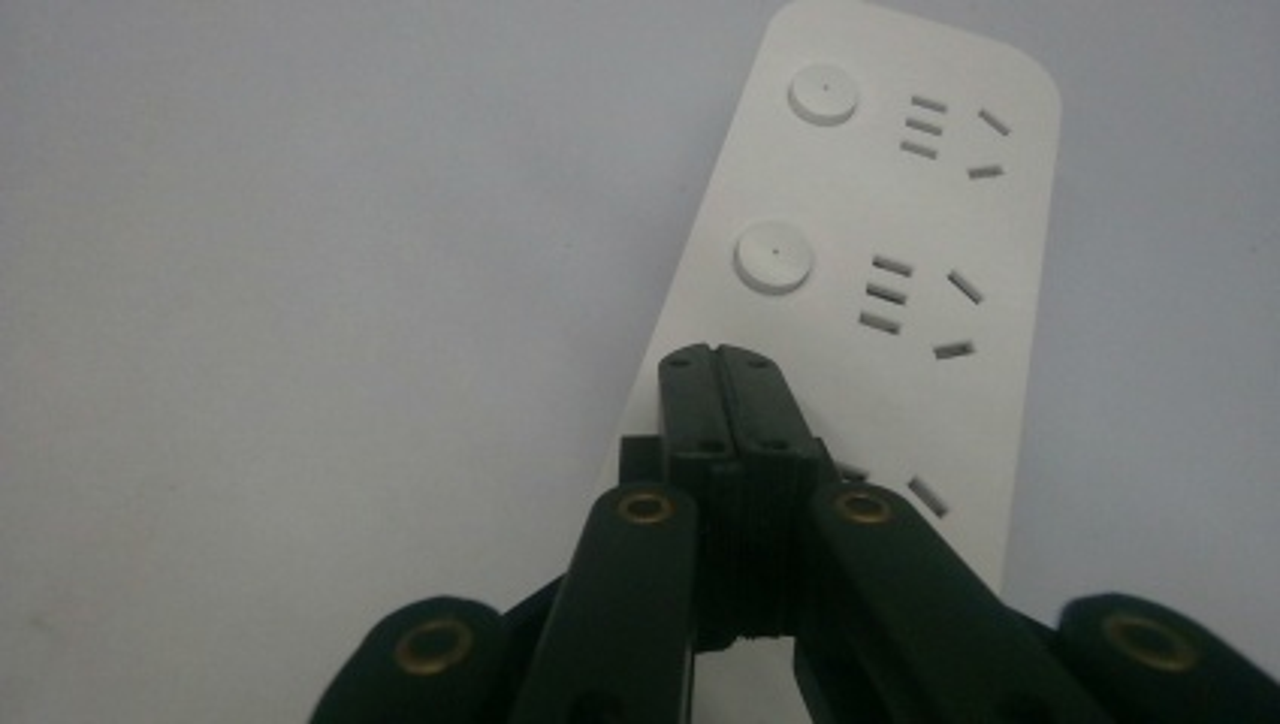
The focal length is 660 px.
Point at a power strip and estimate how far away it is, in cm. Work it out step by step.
Pixel: (907, 227)
Edge pixels: (700, 203), (1033, 329)
Size in pixels = √((1033 - 700)² + (329 - 203)²) = 356 px
Actual size ≈ 6.7 cm
Distance = focal length × actual size / size in pixels = 660 × 6.7 / 356 = 12.4 cm
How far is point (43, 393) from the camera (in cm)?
14.0
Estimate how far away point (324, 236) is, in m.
0.16
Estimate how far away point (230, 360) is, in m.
0.14
